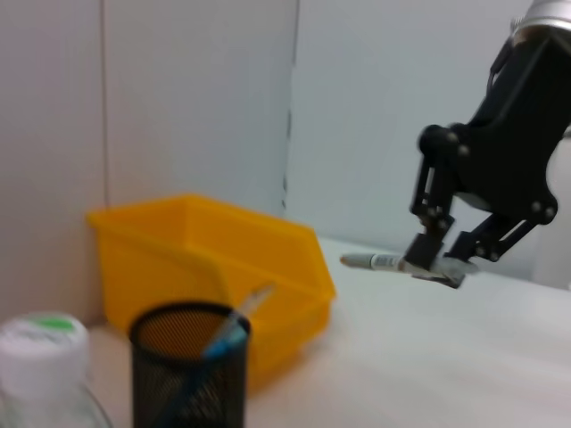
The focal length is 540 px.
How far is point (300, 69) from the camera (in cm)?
87.4
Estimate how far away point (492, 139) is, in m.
0.31
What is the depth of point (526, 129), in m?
0.31
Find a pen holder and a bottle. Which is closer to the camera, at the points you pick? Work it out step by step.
Pen holder: pixel (185, 388), depth ≈ 34.0 cm
Bottle: pixel (45, 347), depth ≈ 19.3 cm
Compare the depths: 19.3 < 34.0
Closer: bottle
